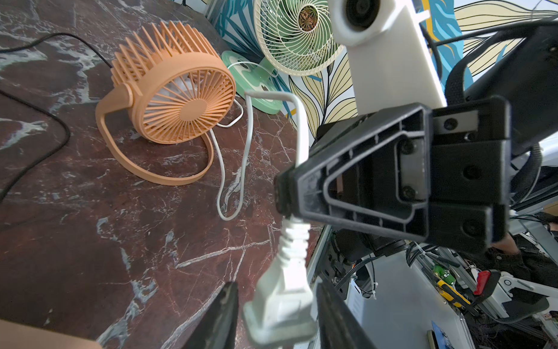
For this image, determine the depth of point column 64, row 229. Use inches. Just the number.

7.0

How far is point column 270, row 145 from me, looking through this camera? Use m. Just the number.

0.496

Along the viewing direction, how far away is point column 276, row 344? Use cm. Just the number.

7.2

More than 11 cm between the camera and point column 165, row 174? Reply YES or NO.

YES

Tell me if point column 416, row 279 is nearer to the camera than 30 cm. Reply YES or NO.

NO

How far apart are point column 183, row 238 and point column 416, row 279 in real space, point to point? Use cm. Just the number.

69.3

